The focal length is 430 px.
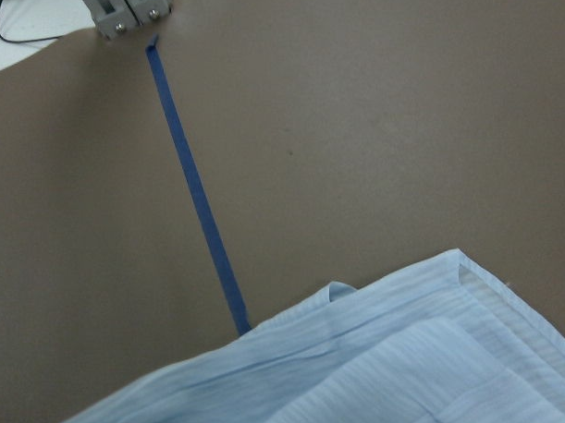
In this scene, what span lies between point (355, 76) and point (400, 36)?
2.03 inches

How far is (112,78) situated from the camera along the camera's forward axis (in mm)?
375

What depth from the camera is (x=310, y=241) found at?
0.282 m

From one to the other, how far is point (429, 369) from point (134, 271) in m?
0.198

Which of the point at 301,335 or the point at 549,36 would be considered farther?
the point at 549,36

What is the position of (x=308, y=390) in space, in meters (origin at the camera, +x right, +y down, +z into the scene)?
(0.015, 0.101, 0.241)

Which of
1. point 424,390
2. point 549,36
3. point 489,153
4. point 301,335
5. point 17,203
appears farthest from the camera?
point 17,203

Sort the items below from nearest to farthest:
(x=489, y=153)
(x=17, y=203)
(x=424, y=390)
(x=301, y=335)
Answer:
(x=424, y=390) → (x=301, y=335) → (x=489, y=153) → (x=17, y=203)

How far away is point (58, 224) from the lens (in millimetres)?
324

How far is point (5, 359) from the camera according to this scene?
287 mm

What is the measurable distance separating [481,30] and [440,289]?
20.9 cm

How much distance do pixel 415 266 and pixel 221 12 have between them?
0.282 metres

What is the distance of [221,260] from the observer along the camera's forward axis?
0.288 meters

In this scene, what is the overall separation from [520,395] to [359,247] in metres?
0.117

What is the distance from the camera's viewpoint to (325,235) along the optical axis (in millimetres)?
282

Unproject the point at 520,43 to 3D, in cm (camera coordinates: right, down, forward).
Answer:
(17.7, -12.5, 31.5)

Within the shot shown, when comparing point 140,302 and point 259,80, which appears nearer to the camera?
point 140,302

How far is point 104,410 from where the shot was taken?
0.847ft

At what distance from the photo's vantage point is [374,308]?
10.05 inches

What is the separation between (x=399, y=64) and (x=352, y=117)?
0.194 ft

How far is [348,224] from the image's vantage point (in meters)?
0.282

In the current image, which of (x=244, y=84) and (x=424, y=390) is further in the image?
(x=244, y=84)

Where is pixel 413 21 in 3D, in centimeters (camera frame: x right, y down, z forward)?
(10.6, -15.3, 34.2)
